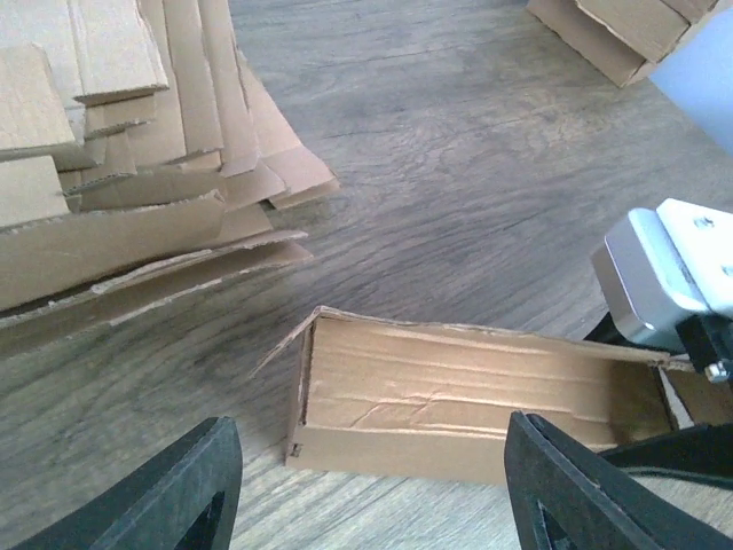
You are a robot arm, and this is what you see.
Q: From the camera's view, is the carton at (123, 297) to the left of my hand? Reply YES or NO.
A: YES
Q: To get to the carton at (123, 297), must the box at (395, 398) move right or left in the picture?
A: left
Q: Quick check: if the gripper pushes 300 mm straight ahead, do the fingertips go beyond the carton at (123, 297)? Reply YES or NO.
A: YES
